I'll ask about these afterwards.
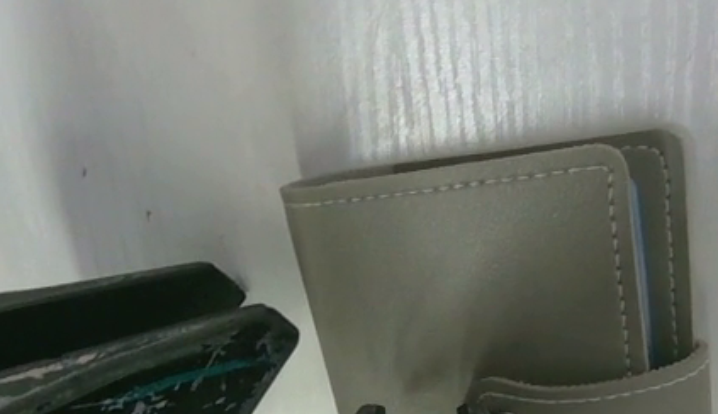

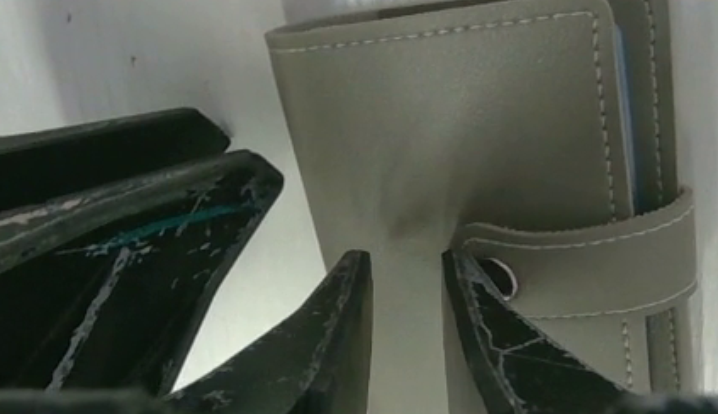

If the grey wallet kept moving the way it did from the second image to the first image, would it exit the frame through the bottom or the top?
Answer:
the bottom
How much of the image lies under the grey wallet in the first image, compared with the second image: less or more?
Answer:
less
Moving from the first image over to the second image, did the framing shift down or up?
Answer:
down
